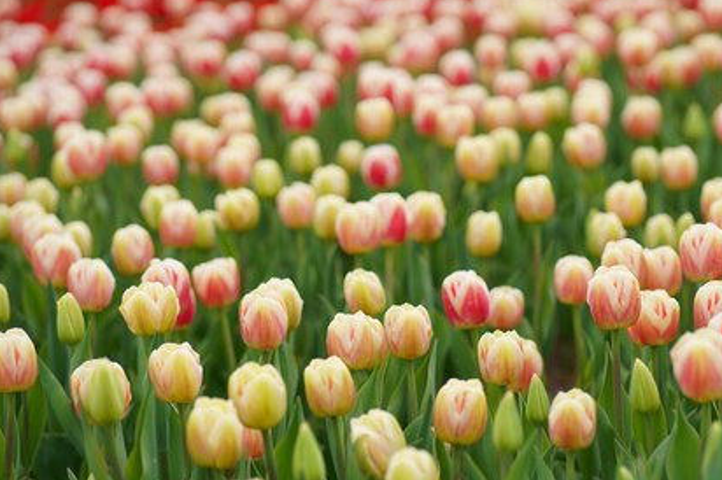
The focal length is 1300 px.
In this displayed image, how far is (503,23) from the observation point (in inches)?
201

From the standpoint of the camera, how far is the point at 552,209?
312 centimetres

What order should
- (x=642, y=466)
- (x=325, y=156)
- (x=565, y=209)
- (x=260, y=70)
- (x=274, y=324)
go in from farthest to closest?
(x=260, y=70) → (x=325, y=156) → (x=565, y=209) → (x=274, y=324) → (x=642, y=466)

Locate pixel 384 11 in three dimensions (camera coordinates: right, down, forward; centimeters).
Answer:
(10, -98, 555)

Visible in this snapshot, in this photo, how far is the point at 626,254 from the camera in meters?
2.36

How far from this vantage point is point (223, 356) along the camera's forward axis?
301 cm

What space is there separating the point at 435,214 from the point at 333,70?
1839mm

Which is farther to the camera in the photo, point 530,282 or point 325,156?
point 325,156

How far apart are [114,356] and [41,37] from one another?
116 inches

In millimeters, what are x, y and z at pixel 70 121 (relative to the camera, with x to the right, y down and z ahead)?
(-954, -390, 4320)

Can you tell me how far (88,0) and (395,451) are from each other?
513 cm

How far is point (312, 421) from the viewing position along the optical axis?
267cm

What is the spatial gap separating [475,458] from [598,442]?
0.75 ft

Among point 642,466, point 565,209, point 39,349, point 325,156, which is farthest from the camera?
point 325,156

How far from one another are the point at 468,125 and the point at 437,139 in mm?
184

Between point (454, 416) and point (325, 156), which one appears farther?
point (325, 156)

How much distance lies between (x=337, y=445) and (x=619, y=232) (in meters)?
0.97

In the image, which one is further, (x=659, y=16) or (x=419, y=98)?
(x=659, y=16)

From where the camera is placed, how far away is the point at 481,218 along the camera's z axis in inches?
115

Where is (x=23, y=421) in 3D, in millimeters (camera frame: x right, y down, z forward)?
(-637, 343, 2503)

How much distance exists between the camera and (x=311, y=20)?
19.1ft

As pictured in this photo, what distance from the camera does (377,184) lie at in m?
3.36

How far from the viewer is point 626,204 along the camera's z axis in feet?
9.84
